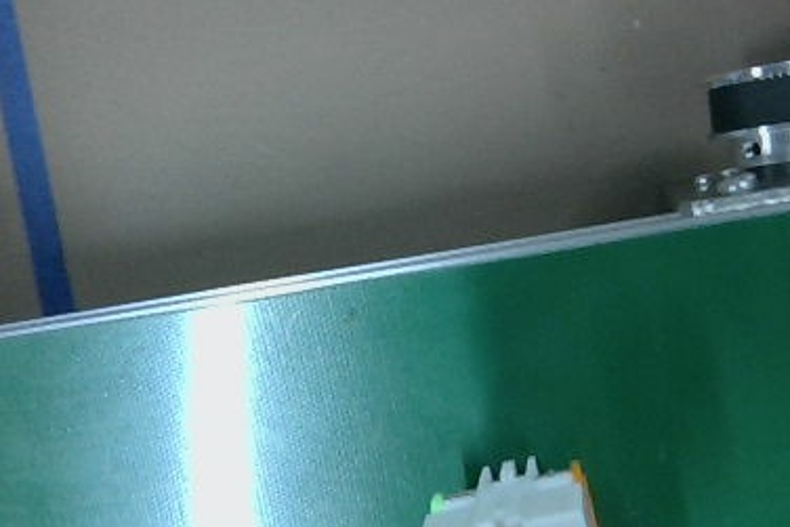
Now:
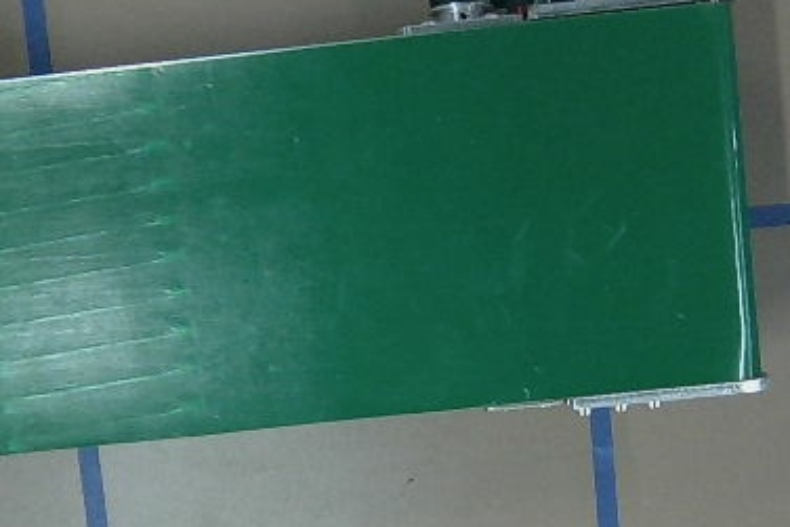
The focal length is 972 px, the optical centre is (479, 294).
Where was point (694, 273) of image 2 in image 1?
out of view
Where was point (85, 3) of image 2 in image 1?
[108, 138]
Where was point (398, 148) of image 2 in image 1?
[698, 435]
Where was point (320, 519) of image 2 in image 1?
out of view
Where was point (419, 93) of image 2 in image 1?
[738, 330]
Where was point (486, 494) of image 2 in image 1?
out of view
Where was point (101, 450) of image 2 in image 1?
out of view
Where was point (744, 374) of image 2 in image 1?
out of view
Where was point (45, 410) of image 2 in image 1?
out of view
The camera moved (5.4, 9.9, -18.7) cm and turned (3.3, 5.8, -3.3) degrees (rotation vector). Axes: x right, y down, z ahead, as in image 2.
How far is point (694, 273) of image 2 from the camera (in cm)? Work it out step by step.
Match in image 1: out of view, so can't triangulate
Depth by eye ≈ 38.7 cm
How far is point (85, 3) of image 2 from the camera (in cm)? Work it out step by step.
Match in image 1: (108, 138)
Lens distortion: small
With the camera's turn undone = (108, 138) rotated by (-3.3, -5.8, 3.3) degrees = (3, 165)
Disparity in y = 165 − 3 = 162 px
Pixels from centre = 165 − 294 = -129 px
Depth = (focal length × move down − pixels from centre × move ahead) / disparity = (972 × 9.9 − (-129) × (-18.7)) / 162 = (9622.8 − 2412.3) / 162 = 7210.5 / 162 = 44.5 cm
